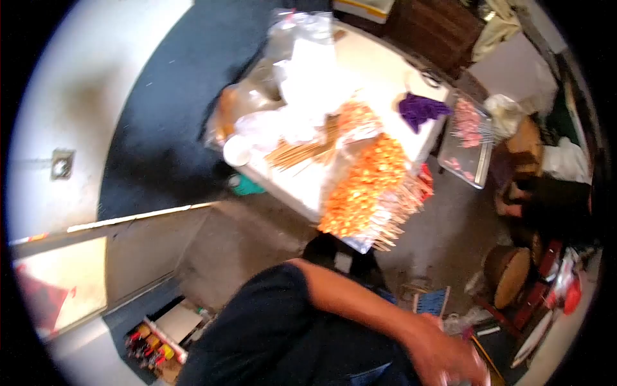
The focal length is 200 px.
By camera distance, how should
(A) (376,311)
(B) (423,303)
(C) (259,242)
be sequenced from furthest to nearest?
(C) (259,242) > (B) (423,303) > (A) (376,311)

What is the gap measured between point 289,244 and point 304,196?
69.6cm

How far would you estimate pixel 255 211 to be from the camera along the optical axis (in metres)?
1.260

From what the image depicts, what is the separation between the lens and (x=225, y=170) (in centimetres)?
104.9

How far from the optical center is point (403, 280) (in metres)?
1.130

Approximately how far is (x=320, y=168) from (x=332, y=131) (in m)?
0.144

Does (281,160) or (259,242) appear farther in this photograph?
(259,242)

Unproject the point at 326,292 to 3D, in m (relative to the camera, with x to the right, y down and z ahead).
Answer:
(0.026, 0.127, 0.243)

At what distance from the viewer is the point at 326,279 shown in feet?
0.860

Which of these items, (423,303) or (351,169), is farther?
(423,303)

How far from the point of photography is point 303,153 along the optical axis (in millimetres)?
717

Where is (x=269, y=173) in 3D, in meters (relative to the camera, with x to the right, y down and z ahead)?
(-0.147, -0.093, 0.748)

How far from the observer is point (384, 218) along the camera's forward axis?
677 millimetres

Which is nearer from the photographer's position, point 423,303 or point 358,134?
point 358,134

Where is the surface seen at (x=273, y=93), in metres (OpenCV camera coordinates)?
(-0.122, -0.374, 0.628)

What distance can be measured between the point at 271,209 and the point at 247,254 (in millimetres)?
417

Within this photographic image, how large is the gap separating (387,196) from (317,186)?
0.254 meters

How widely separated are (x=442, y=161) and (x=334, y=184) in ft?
1.804

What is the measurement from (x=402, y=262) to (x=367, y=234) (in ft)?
2.137

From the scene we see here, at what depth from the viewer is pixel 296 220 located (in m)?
1.275

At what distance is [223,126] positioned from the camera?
696 mm

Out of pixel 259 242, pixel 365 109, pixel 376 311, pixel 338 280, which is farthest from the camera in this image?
pixel 259 242

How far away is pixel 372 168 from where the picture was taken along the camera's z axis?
607mm
